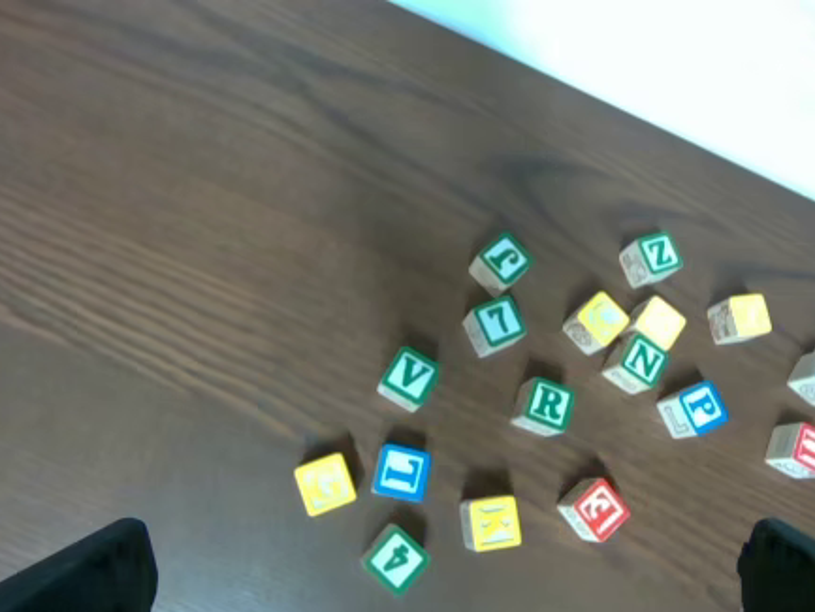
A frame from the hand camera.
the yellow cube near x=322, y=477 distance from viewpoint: 370mm
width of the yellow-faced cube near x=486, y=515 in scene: 35mm
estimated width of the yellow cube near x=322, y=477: 30mm
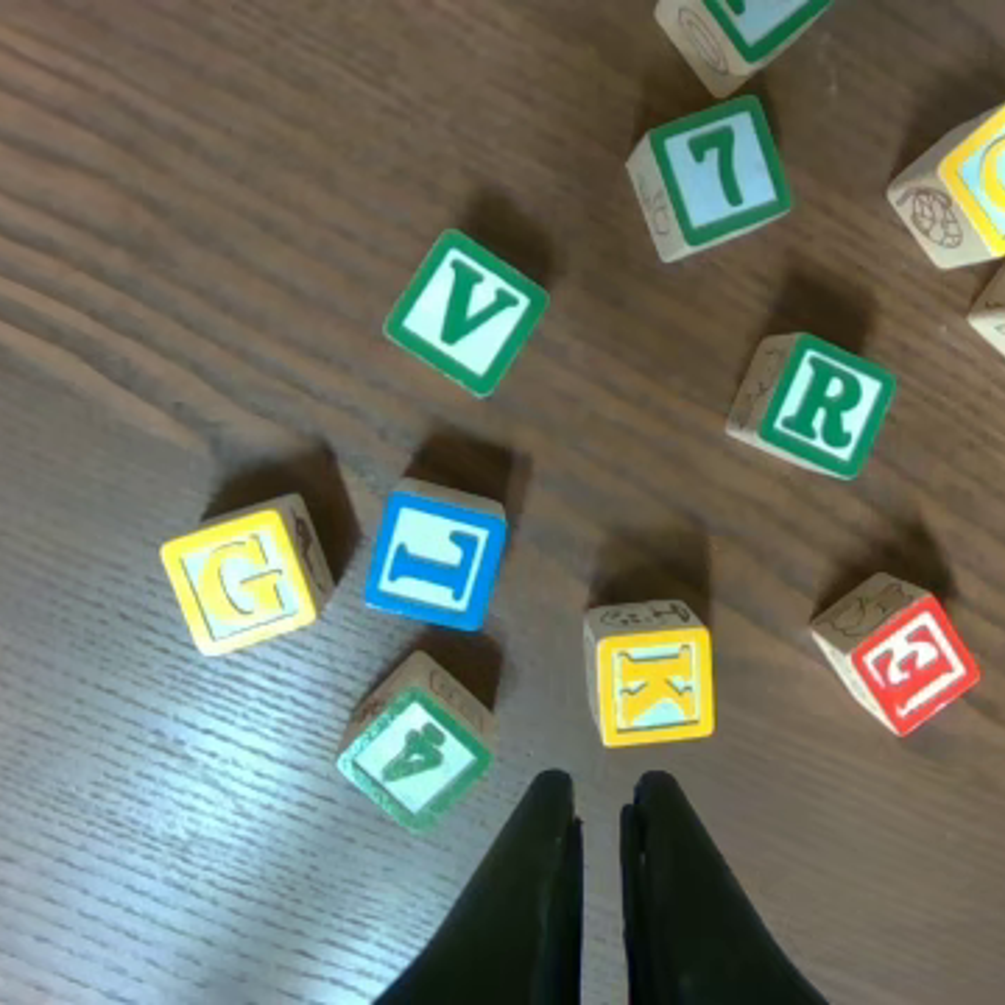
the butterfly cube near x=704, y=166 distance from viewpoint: 221mm
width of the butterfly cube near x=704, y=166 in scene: 36mm
